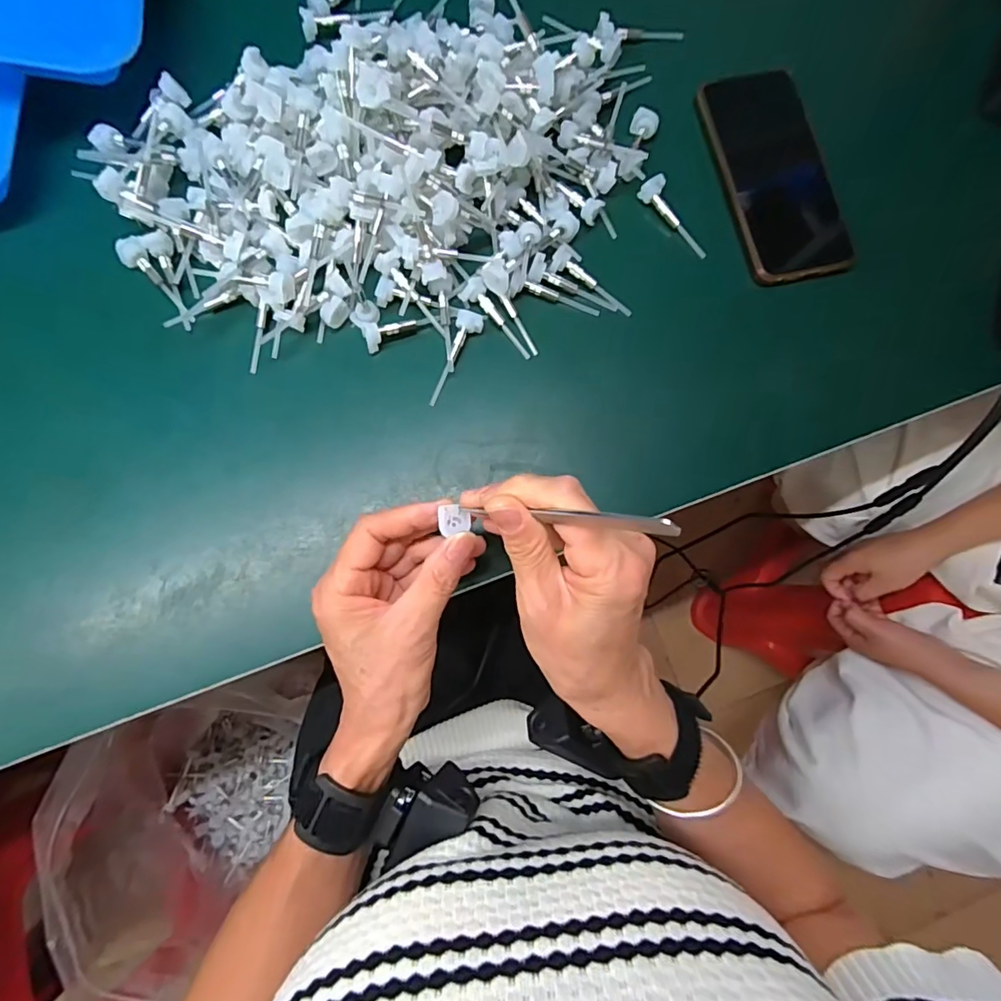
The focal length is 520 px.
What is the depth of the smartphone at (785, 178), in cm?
38.2
